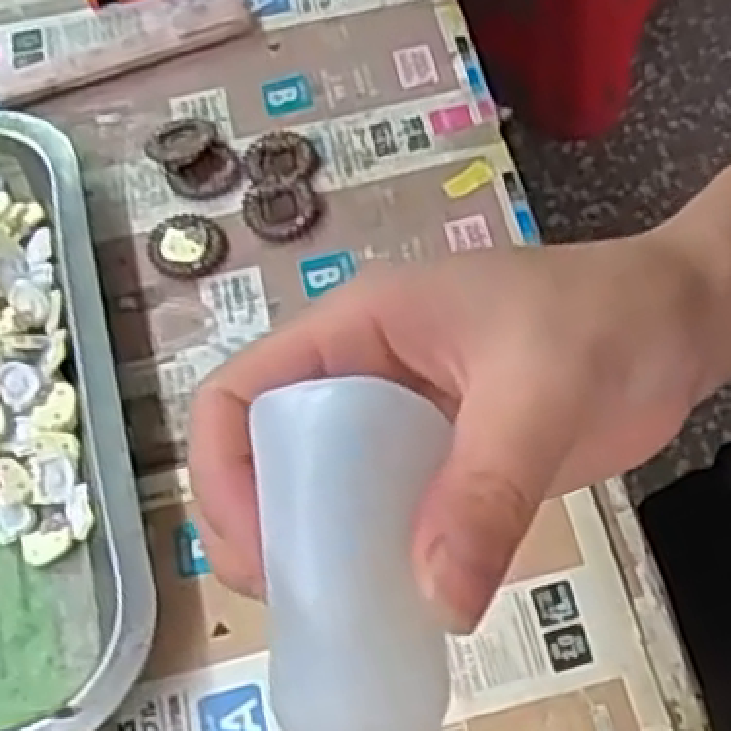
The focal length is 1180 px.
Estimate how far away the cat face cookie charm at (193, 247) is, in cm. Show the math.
Endpoints: (146, 247), (229, 247)
Real size ~ 3.2 cm
Size in the image = 229 - 146 = 83 px
Depth = focal length * real size / size in the image = 1180 * 3.2 / 83 = 45.5 cm
